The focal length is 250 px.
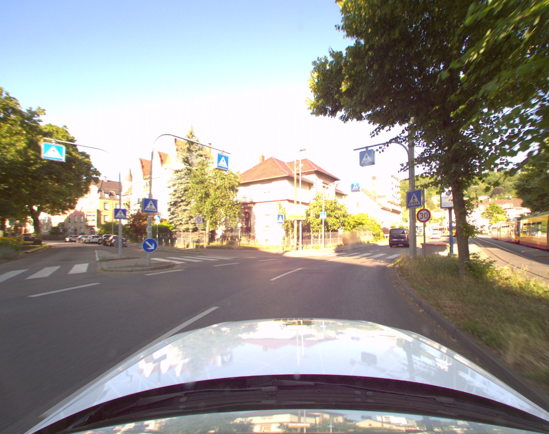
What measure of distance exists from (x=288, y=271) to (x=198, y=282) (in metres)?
3.46

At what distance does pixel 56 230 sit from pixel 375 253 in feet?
281

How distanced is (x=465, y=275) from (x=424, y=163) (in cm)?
351

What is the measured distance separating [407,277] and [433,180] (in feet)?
9.44

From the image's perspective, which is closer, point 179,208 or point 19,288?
point 19,288

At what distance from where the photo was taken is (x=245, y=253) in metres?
19.8

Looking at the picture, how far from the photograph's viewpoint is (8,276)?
10.6 m

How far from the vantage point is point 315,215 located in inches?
1063

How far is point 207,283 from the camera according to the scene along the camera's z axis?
7519 mm

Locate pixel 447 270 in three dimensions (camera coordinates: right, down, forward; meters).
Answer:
(5.42, 1.65, 7.24)

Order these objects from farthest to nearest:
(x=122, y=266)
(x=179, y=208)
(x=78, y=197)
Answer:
(x=78, y=197) > (x=179, y=208) > (x=122, y=266)

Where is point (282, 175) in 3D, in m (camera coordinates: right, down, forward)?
(0.92, -4.15, 25.44)

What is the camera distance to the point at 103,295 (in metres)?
6.38

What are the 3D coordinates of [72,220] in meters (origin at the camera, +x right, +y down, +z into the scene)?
(-56.09, 1.02, 72.87)

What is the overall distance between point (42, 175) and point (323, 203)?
25.0 metres

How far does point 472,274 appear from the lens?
650 centimetres

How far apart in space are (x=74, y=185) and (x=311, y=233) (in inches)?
799

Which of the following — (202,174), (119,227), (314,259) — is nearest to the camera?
(314,259)

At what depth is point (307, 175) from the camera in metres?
29.6

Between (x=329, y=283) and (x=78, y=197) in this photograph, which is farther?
(x=78, y=197)

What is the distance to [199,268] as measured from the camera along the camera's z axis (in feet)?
36.3

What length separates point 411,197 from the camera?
1046 cm

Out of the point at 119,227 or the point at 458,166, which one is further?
the point at 119,227
